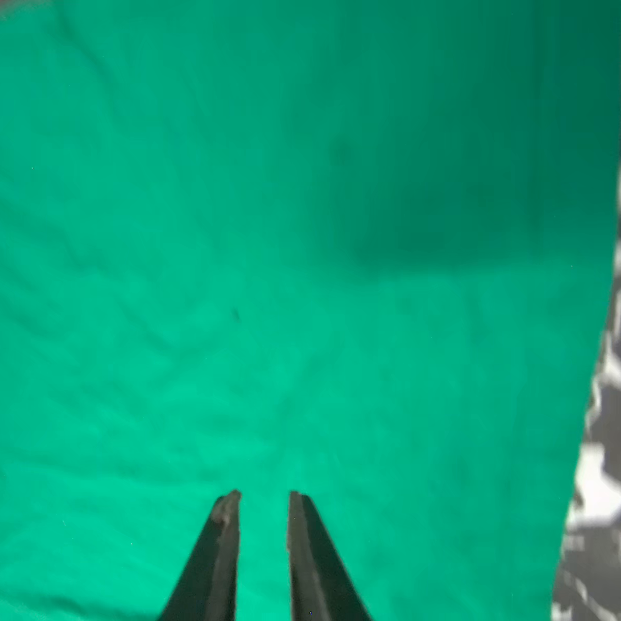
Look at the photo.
Aligning the TCP with the green cloth at (187, 251) requires a shift to the left.
The fingertips would draw level with the green cloth at (187, 251) after a forward move of 9.1 cm.
In the gripper frame, the green cloth at (187, 251)'s up/down displacement from the approach line is 4.1 cm up.
